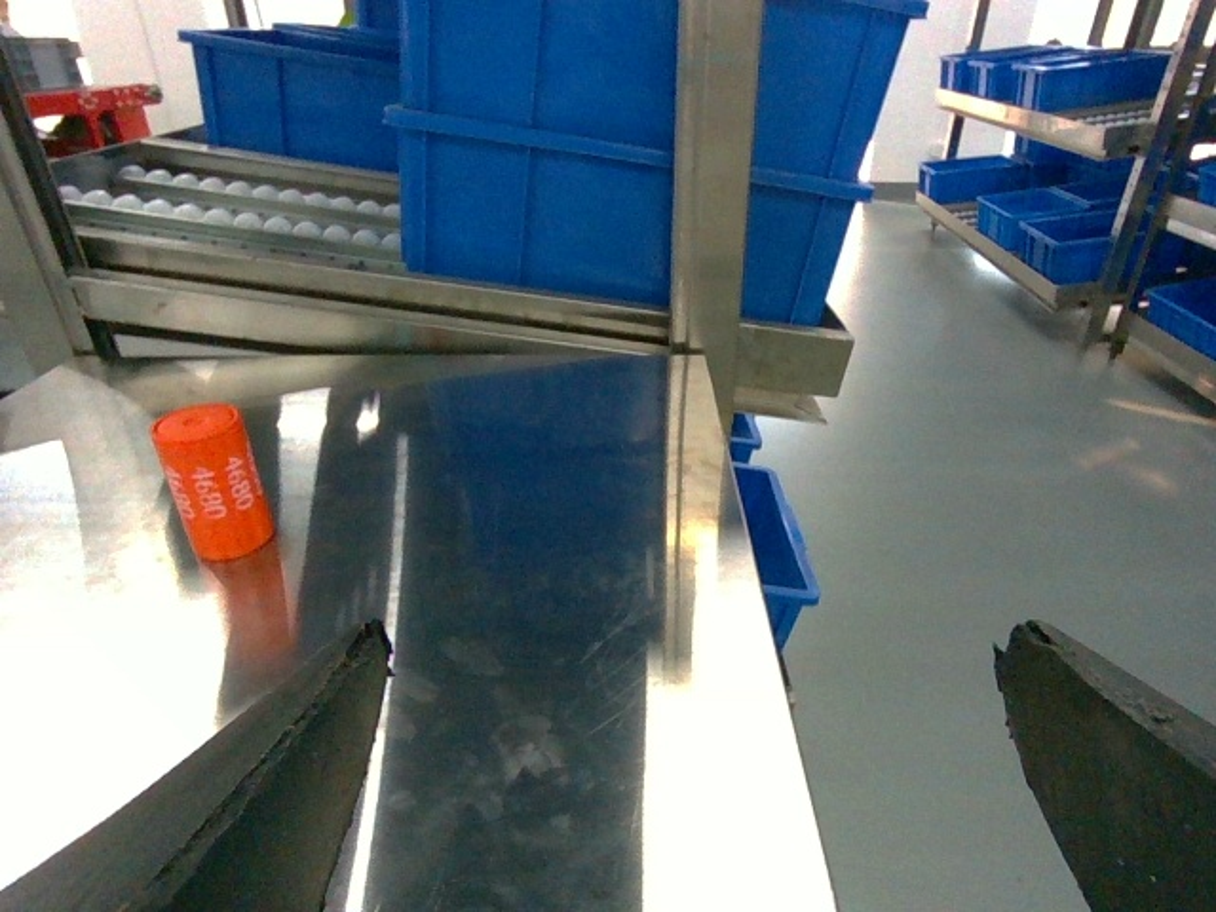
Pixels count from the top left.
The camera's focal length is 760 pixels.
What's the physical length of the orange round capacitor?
9.2 cm
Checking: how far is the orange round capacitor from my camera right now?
41.7 cm
